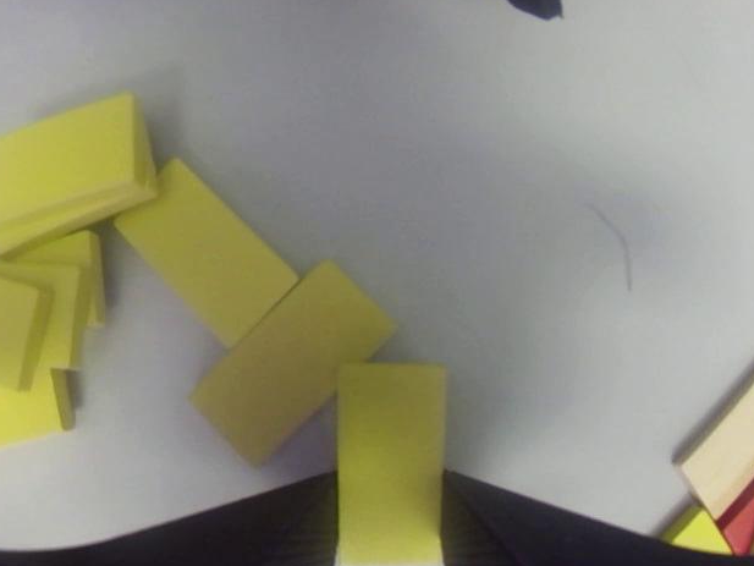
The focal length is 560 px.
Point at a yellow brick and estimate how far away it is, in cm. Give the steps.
Position in the image: (328, 328)
Opposite edges: (219, 433), (362, 293)
Span in pixels = sqrt((362 - 219)^2 + (433 - 293)^2) = 200 px
Real span: about 4.2 cm
Distance from the camera = focal length * real span / span in pixels = 560 * 4.2 / 200 = 11.8 cm
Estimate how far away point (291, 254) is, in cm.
12.0
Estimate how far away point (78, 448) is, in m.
0.113
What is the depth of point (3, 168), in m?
0.094
